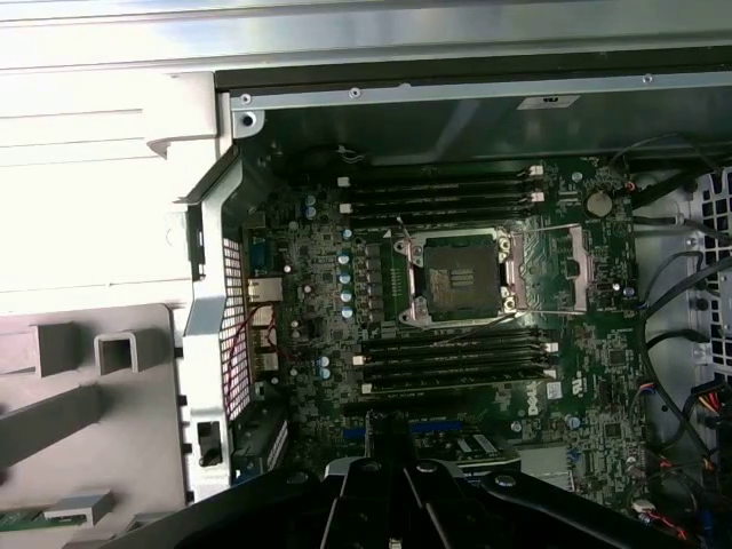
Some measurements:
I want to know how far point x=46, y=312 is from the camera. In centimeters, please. 36.6 centimeters.
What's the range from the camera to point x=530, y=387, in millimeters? 358 millimeters.
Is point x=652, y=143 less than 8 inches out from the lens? No.
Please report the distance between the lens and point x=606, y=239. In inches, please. 14.2 inches.
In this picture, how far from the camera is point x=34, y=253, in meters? 0.368 meters.
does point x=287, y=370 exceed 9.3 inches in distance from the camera Yes.
